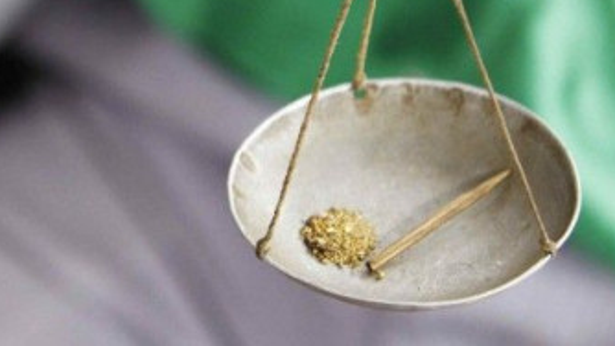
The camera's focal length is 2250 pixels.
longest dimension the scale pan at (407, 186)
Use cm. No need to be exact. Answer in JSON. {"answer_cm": 8}
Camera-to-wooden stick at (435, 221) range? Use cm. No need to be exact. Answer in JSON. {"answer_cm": 51}
